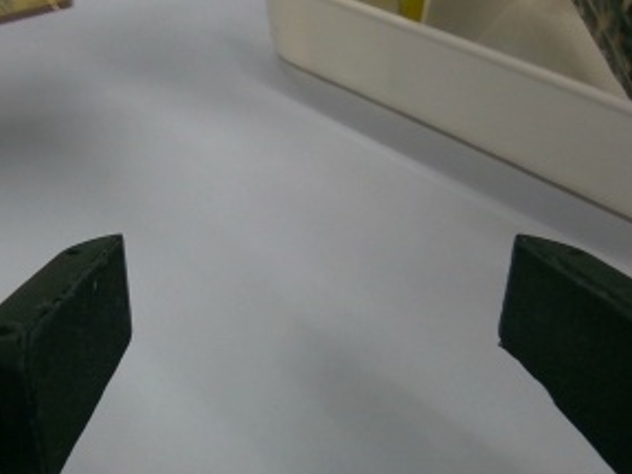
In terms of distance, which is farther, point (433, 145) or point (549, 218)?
point (433, 145)

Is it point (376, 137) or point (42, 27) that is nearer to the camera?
point (376, 137)

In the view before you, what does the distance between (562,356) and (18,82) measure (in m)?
0.259

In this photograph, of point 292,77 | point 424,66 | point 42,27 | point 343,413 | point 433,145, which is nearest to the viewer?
point 343,413

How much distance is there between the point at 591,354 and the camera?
8.0cm

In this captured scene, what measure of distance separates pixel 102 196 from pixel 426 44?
0.455 ft

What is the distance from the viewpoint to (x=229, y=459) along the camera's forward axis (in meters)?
0.134

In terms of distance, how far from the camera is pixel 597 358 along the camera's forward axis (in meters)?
0.079

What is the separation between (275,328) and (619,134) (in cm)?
12.8

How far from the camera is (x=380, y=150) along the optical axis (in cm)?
20.7

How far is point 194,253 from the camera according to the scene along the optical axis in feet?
0.569

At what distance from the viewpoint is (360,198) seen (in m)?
0.191

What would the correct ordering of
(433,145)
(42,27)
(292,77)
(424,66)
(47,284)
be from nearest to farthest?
(47,284), (424,66), (433,145), (292,77), (42,27)

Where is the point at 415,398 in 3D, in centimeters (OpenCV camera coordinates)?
(3.0, 4.8, 14.7)

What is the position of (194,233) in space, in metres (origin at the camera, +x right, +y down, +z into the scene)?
(-0.047, -0.001, 0.179)

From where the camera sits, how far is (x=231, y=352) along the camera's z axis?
0.152m

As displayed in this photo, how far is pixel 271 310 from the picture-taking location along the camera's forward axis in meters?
0.162

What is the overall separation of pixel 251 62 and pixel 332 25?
0.195ft

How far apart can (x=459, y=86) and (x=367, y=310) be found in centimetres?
9.2

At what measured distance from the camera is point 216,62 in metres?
0.241

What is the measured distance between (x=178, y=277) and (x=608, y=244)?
6.18 inches

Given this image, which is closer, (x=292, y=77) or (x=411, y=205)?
(x=411, y=205)

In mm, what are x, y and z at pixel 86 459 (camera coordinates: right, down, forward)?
(-66, 64, 132)
